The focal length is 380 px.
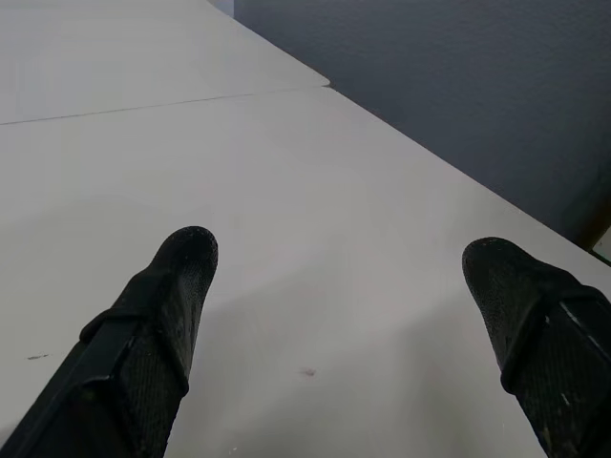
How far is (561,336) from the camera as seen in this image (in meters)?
0.06

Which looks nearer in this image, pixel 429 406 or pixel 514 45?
pixel 429 406

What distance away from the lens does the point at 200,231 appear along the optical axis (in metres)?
0.10

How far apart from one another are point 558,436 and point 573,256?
192 millimetres

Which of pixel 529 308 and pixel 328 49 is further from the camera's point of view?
pixel 328 49

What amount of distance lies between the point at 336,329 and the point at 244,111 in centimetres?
23.7

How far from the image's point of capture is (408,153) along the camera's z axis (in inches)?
11.71

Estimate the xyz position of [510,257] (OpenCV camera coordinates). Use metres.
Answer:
(0.047, 0.006, 0.085)

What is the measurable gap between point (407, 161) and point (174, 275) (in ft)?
0.80

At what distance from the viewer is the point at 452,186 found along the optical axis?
0.860 feet

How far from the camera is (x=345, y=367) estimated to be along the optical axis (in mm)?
137

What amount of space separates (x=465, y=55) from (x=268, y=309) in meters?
0.40

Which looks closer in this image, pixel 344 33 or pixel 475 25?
pixel 475 25

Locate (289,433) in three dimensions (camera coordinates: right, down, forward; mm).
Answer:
(-4, 62, 114)

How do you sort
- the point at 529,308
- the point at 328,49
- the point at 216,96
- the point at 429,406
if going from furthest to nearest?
the point at 328,49
the point at 216,96
the point at 429,406
the point at 529,308

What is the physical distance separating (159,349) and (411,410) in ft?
0.30

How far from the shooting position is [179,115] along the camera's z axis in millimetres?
304

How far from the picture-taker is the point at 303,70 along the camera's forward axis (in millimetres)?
455

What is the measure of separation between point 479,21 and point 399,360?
39.8 cm

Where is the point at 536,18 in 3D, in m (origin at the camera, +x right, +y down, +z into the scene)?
(0.228, -0.208, 0.365)

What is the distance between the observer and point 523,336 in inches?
2.86

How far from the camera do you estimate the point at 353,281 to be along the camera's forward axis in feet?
0.56

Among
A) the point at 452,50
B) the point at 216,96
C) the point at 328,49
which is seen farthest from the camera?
the point at 328,49
